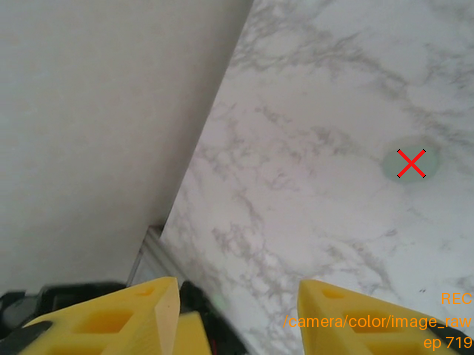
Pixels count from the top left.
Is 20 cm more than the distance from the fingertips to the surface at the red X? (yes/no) no
